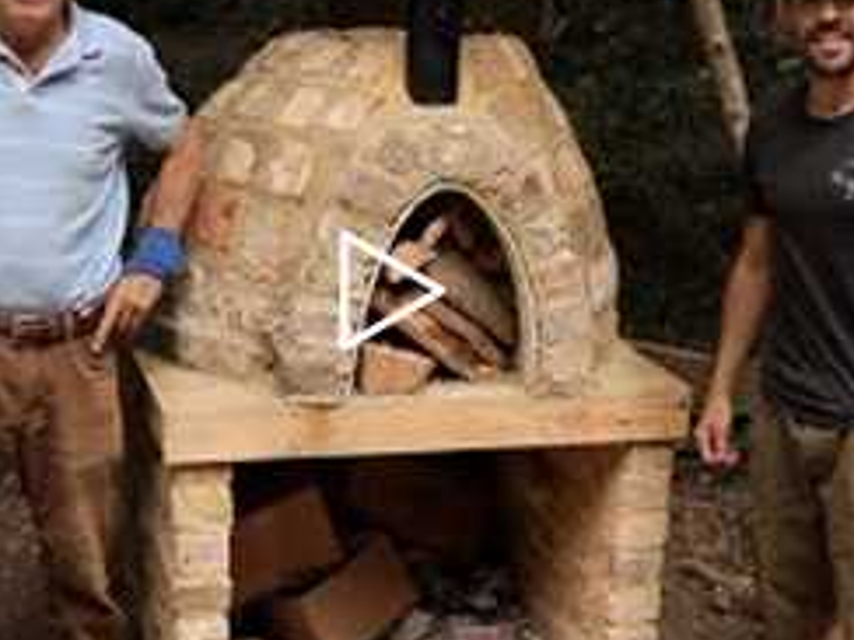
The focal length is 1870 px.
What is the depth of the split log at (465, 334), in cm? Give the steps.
Edge pixels: (437, 302), (508, 365)
Physical span ≈ 22.1 cm
Span in the image = √((508 - 437)² + (365 - 302)²) = 95 px
Distance from the camera = focal length · physical span / span in the image = 1870 · 22.1 / 95 = 435.0 cm
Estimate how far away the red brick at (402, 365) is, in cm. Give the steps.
Edge pixels: (358, 368), (436, 367)
Physical span ≈ 17.4 cm
Span in the image = √((436 - 358)² + (368 - 367)²) = 78 px
Distance from the camera = focal length · physical span / span in the image = 1870 · 17.4 / 78 = 417.2 cm
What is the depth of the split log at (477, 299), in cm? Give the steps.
Edge pixels: (428, 262), (516, 336)
Physical span ≈ 26.7 cm
Span in the image = √((516 - 428)² + (336 - 262)²) = 115 px
Distance from the camera = focal length · physical span / span in the image = 1870 · 26.7 / 115 = 434.2 cm
